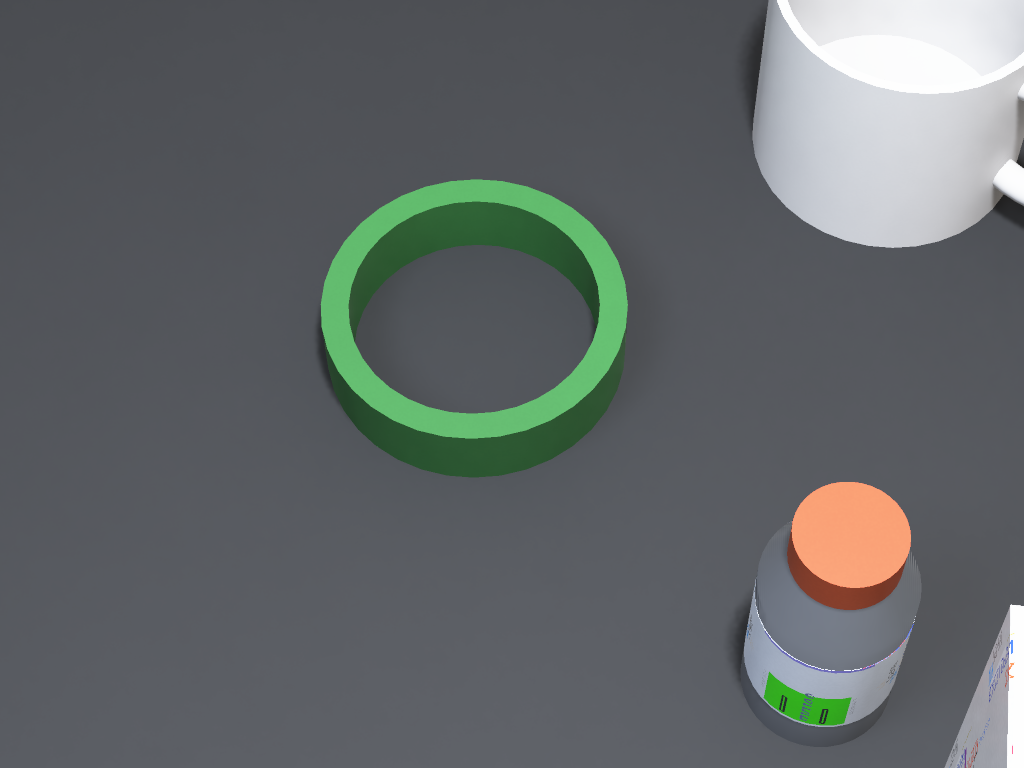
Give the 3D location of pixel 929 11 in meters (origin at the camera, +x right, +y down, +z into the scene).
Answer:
(0.137, -0.122, 0.755)

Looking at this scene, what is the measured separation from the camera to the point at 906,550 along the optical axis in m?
0.577

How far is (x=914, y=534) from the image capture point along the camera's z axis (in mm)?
679

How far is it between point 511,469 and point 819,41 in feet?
0.620

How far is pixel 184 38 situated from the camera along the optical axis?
2.554ft

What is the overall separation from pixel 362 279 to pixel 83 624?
0.135 m

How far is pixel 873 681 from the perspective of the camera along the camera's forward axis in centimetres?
61.2

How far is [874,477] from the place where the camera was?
0.689m

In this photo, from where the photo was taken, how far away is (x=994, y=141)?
27.39 inches

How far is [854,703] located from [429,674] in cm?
12.2

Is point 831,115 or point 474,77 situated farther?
point 474,77

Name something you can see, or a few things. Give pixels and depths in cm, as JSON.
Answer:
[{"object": "bottle", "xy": [831, 616], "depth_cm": 58.5}]

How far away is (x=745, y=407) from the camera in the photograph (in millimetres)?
702

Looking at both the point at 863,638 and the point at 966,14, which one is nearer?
the point at 863,638

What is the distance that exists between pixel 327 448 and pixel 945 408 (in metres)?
0.189

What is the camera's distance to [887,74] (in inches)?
29.98

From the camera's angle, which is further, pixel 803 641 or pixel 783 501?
pixel 783 501

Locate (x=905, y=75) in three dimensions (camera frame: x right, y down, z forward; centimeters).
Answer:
(13.0, -10.2, 76.1)
